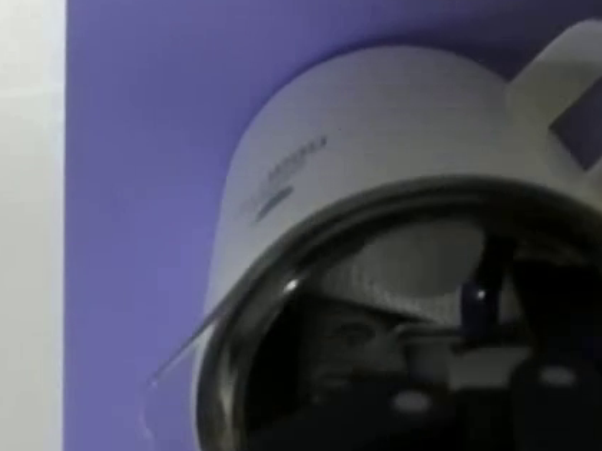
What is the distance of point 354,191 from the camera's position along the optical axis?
6.34 inches

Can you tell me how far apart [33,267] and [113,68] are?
57 millimetres

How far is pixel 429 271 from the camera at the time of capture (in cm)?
17.2

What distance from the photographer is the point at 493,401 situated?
0.426 ft

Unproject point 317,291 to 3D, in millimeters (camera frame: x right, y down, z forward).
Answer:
(3, 11, 175)

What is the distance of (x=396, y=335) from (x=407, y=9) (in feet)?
0.316

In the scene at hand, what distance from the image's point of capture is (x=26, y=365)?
0.282 metres

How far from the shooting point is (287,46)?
9.85 inches

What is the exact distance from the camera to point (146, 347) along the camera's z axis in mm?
279

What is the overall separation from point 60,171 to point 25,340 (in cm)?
4.8

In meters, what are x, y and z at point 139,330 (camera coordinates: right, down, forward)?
(-0.042, 0.027, 0.277)

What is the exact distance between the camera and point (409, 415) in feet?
0.383

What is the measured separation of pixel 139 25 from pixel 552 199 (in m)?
0.122

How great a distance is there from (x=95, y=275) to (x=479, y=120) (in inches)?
4.67

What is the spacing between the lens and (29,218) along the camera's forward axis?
26.7 centimetres

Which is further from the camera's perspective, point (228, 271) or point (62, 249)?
point (62, 249)

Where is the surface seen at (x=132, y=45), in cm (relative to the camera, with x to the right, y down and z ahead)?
(-3.9, -4.3, 25.0)

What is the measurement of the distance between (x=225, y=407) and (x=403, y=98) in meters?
0.072

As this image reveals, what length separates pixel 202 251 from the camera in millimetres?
269
